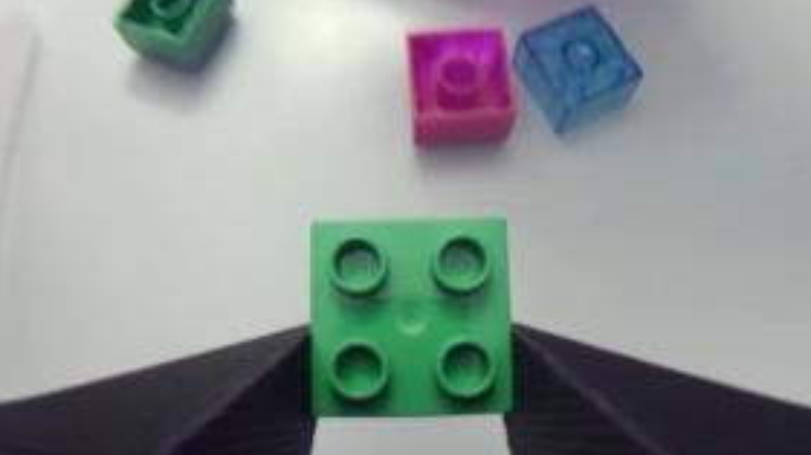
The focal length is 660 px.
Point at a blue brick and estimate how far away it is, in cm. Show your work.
Pixel: (574, 68)
Edge pixels: (553, 22), (600, 115)
Span in pixels = √((600 − 553)² + (115 − 22)²) = 104 px
True span ≈ 3.5 cm
Distance from the camera = focal length × true span / span in pixels = 660 × 3.5 / 104 = 22.2 cm
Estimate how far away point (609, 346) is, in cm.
19.0
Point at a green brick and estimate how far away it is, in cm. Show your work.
Pixel: (409, 276)
Edge pixels: (311, 318), (508, 318)
Span in pixels = 508 − 311 = 197 px
True span ≈ 3.0 cm
Distance from the camera = focal length × true span / span in pixels = 660 × 3.0 / 197 = 10.1 cm
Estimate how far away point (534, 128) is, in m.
0.219
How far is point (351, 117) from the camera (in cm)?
22.1
